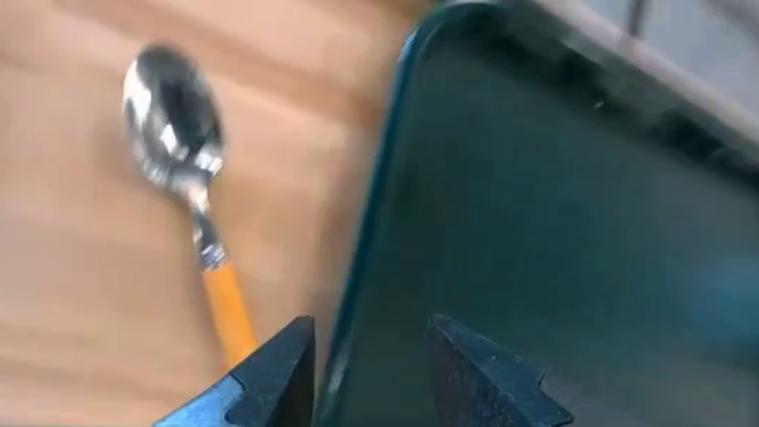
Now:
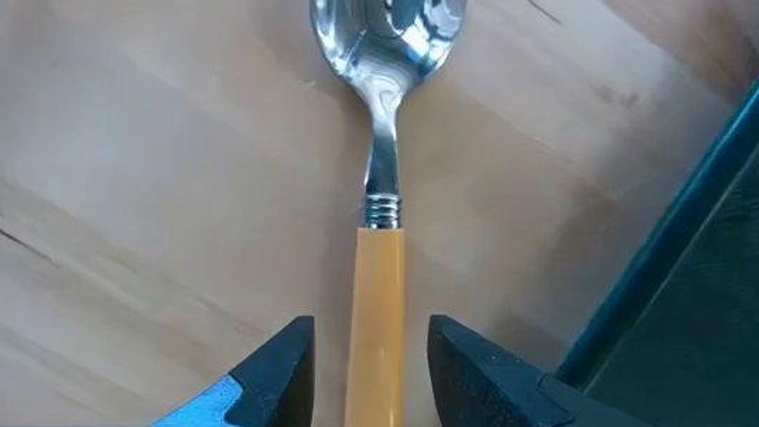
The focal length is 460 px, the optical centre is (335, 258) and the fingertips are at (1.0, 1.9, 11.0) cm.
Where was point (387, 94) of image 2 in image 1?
[195, 190]
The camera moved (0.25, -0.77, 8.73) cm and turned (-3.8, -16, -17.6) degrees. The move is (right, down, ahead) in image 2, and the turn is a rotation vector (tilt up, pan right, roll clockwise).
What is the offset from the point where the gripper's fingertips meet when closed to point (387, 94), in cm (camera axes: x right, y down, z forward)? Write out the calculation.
Same point in image 1: (195, 190)
Lens distortion: small
Corrected for the turn = (195, 190) rotated by (3.8, 16, 17.6) degrees = (355, 143)
Parallax in y = 143 - 94 = 49 px
Pixels from centre = 143 - 258 = -115 px
Depth = (focal length * move down - pixels from centre * move ahead) / parallax = (460 * (-0.77) - (-115) * 8.73) / 49 = (-354.2 - (-1003.95)) / 49 = 649.75 / 49 = 13.3 cm
Right of the camera = (x - centre x) * depth / focal length = (387 - 335) * 13.3 / 460 = 1.5 cm
Down from the camera = (y - centre y) * depth / focal length = (94 - 258) * 13.3 / 460 = -4.7 cm
Offset = (right, down, depth) - fingertips = (1.5, -4.7, 13.3) - (1.0, 1.9, 11.0) = (0.5, -6.6, 2.3) cm
Between the fingers? no
